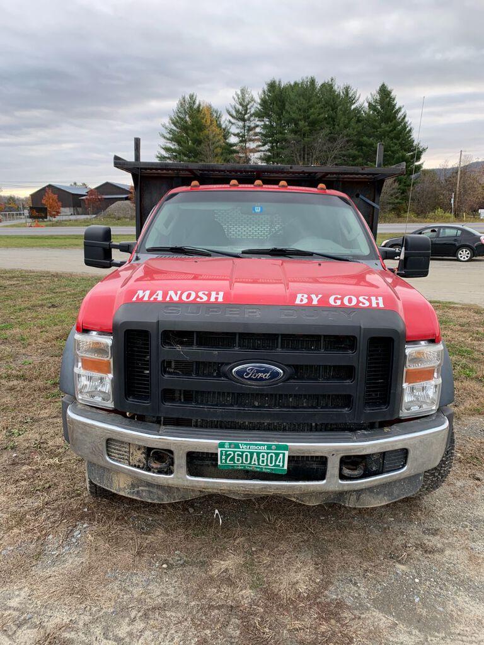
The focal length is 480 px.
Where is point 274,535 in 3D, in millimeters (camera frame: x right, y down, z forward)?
(193, 1267, 2881)

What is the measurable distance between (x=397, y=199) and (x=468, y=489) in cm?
4436

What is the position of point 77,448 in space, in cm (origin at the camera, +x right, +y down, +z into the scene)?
(-89, 68, 261)

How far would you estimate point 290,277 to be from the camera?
9.25 feet

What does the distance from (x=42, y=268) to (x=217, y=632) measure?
47.1 ft

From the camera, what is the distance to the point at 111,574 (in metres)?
2.51

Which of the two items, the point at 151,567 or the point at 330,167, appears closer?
the point at 151,567

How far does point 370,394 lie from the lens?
247 centimetres

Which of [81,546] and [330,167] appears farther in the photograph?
[330,167]

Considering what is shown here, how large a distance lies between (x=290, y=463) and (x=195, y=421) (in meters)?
0.53

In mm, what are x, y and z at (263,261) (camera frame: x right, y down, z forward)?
(145, -421, 3314)

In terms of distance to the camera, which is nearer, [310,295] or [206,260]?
[310,295]

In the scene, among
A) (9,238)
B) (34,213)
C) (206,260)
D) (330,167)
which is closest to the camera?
(206,260)

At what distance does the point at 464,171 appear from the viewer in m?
49.9

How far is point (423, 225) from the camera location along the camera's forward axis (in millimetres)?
37312

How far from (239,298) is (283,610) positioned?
4.98ft

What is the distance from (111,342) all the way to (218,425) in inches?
27.3

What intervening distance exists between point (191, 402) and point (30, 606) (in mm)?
1203

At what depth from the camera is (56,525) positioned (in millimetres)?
2875

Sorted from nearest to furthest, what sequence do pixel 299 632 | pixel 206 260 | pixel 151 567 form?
pixel 299 632, pixel 151 567, pixel 206 260

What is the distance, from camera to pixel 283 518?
10.00 ft

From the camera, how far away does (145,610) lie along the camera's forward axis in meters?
2.29

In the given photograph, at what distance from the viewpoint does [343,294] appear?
2.54 metres
